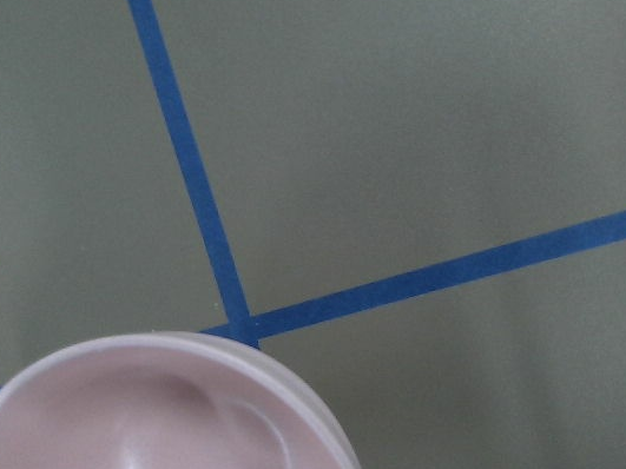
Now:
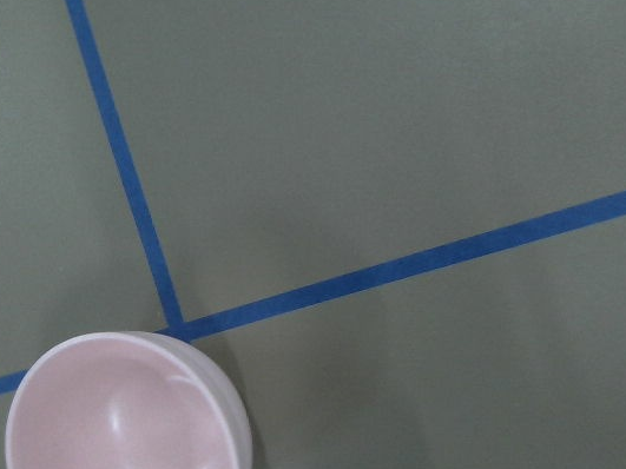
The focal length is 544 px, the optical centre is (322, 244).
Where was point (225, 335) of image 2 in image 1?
[308, 332]
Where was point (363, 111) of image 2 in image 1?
[500, 43]
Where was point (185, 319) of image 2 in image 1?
[252, 312]
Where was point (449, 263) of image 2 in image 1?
[613, 237]
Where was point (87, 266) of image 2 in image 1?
[121, 246]
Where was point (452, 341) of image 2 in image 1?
[614, 337]
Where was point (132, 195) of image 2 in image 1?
[185, 152]
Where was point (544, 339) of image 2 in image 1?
out of view
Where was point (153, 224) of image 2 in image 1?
[213, 190]
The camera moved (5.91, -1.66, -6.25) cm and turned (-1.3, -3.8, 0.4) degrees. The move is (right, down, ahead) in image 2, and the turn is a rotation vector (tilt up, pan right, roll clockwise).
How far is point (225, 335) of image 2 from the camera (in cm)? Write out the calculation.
In image 1: (308, 332)
Lens distortion: small
Without the rotation = (308, 332) rotated by (1.3, 3.8, -0.4) degrees = (345, 319)
Shift in x = 345 - 225 = 120 px
Pixels from centre = 345 - 322 = 23 px
Depth = (focal length * move right - pixels from centre * move ahead) / shift = (544 * 5.91 - 23 * (-6.25)) / 120 = (3215.04 - (-143.75)) / 120 = 3358.79 / 120 = 28.0 cm
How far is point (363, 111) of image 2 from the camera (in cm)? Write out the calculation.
In image 1: (500, 43)
Lens distortion: small
Without the rotation = (500, 43) rotated by (1.3, 3.8, -0.4) degrees = (541, 22)
Shift in x = 541 - 363 = 178 px
Pixels from centre = 541 - 322 = 219 px
Depth = (focal length * move right - pixels from centre * move ahead) / shift = (544 * 5.91 - 219 * (-6.25)) / 178 = (3215.04 - (-1368.75)) / 178 = 4583.79 / 178 = 25.8 cm
